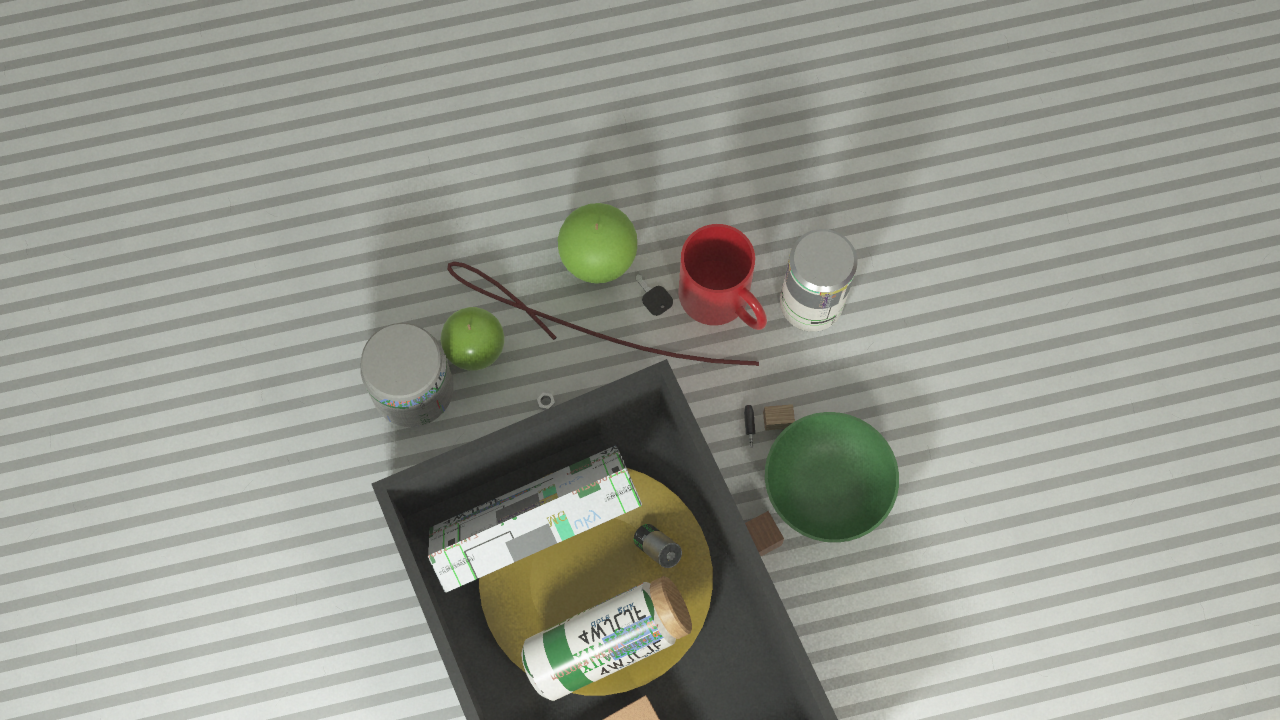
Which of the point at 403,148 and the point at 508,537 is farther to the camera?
the point at 403,148

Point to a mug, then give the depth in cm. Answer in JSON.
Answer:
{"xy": [719, 269], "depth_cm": 170.6}

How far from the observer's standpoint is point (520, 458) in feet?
5.269

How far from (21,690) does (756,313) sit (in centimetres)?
79.8

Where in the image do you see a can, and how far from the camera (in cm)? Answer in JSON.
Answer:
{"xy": [817, 280], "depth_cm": 157.5}

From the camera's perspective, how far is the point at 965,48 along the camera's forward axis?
179.3 cm

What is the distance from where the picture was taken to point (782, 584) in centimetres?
160.4

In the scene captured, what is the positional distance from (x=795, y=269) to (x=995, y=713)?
1.529ft

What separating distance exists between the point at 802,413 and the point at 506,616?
0.361m

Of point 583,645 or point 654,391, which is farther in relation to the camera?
point 654,391

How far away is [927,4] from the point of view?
1.811 m

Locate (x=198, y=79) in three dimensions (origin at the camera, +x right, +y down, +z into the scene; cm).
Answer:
(-48.0, -30.5, 178.0)

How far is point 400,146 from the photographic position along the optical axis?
175.5cm

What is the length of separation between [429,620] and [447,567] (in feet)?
0.177

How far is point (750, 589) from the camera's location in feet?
5.109

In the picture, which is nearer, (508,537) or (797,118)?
(508,537)

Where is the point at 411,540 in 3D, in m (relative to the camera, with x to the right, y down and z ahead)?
(-0.222, 0.176, 1.592)

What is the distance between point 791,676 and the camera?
5.020 ft

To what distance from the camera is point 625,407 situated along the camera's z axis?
1600mm
